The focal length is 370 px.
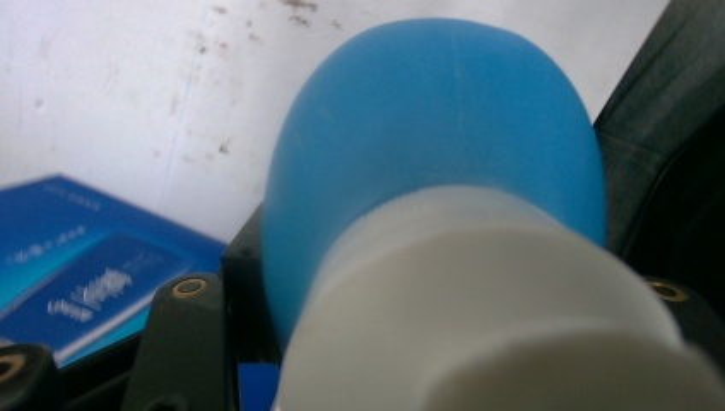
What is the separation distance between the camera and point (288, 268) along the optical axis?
0.086 meters

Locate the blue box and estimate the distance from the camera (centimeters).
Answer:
[77, 274], 23.0 centimeters

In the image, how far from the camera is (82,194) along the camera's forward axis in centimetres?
30.6

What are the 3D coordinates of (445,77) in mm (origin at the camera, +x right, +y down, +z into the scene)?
(19, -29, 84)

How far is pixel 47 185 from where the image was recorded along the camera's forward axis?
0.298 m

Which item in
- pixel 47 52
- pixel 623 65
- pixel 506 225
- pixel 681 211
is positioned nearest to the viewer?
pixel 506 225

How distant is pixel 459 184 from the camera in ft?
0.250

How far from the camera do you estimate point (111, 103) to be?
29.6cm

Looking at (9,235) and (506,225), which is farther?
(9,235)

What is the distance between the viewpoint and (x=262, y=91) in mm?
286

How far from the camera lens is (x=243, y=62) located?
0.917 ft

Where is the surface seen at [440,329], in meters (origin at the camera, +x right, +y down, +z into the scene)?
(0.011, 0.017, 0.052)

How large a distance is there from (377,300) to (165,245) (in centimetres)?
28.4

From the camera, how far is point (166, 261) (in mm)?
276

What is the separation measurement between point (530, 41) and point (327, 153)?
0.239 m

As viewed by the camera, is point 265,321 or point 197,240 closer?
point 265,321

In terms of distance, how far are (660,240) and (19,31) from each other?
61.6cm

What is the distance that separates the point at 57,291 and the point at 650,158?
1.745ft
